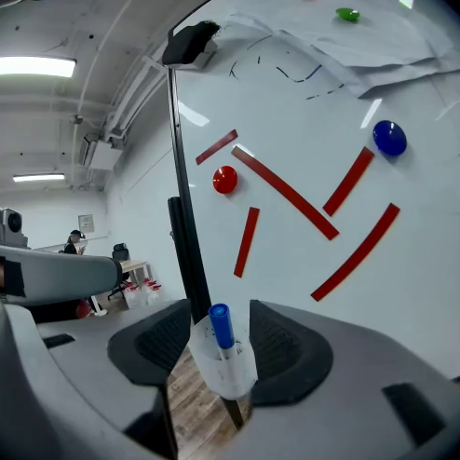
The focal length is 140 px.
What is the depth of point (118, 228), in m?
3.161
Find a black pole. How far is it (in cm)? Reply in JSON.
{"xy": [185, 228], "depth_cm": 19.4}
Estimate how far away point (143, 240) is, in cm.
227.3
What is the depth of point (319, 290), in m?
0.106
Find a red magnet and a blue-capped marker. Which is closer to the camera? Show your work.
Red magnet: pixel (224, 180), depth ≈ 14.0 cm
Blue-capped marker: pixel (220, 327), depth ≈ 9.9 cm
Comparison: 9.9 < 14.0
Answer: blue-capped marker
